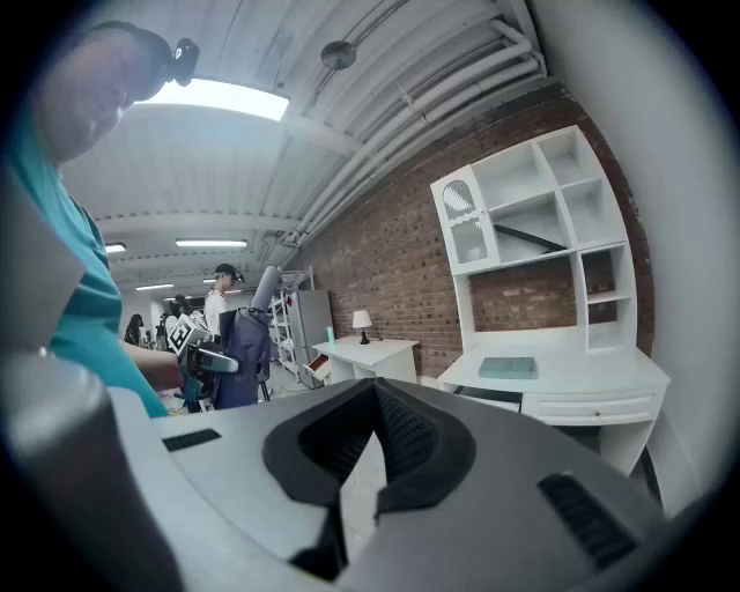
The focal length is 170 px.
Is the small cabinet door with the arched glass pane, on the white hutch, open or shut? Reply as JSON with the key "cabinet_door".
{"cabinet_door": "shut"}

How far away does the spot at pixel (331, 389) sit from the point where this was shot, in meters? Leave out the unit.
0.09

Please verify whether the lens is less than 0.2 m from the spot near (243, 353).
no

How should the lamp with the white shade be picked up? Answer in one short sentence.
Hold it by its base or stem and keep it upright, without squeezing the shade.

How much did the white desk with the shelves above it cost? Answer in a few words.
Can't tell from the photo.

